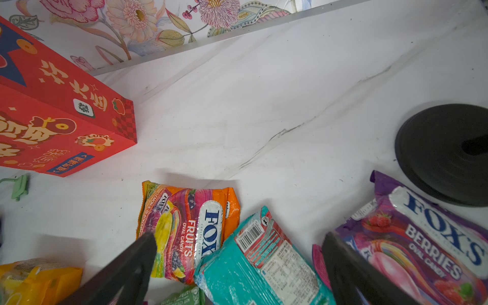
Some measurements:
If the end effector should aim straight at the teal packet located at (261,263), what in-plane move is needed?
Shift it 0.031 m right and 0.127 m down.

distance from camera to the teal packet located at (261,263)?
0.207 m or so.

